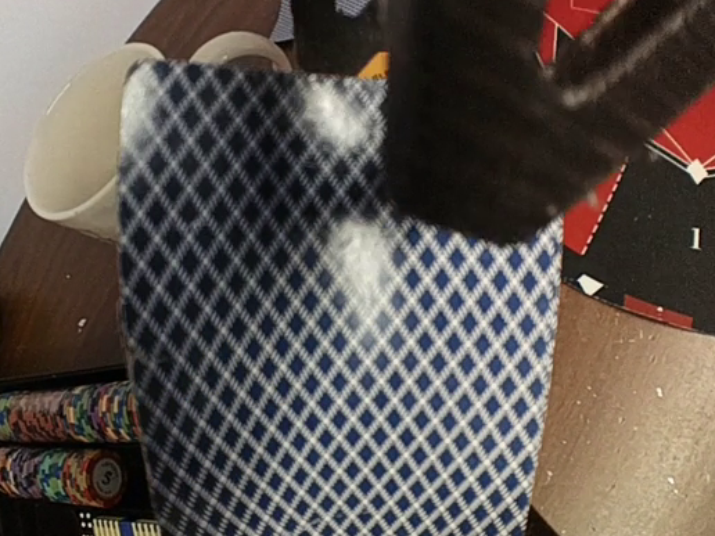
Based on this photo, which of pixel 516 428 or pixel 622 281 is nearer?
pixel 516 428

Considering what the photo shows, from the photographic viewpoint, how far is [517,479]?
0.062 meters

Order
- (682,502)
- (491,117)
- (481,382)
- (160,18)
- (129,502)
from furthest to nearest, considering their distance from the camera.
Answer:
(160,18) > (129,502) > (682,502) > (481,382) > (491,117)

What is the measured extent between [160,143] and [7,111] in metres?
0.452

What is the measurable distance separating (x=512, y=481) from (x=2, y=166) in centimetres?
49.9

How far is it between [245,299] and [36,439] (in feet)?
1.071

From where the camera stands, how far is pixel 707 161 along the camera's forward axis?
0.758 feet

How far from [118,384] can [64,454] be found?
0.073 metres

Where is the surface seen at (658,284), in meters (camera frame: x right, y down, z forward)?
(0.168, 0.010, 0.223)

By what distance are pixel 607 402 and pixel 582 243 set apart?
8.9 centimetres

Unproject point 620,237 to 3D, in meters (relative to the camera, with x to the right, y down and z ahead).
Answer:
(0.149, -0.017, 0.236)

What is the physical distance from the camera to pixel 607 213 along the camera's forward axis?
0.794 ft

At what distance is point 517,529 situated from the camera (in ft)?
0.205

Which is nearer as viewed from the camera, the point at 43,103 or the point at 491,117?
the point at 491,117

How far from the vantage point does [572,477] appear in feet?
0.694

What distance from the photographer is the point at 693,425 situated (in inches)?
7.84

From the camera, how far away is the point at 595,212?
244 millimetres

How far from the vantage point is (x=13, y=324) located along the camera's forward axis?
0.349 metres

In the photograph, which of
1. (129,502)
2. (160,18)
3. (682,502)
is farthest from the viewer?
(160,18)

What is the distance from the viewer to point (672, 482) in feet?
0.637

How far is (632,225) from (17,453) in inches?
17.39

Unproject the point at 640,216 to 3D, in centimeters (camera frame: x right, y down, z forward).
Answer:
(16.5, -2.9, 23.6)

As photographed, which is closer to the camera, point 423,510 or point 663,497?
point 423,510
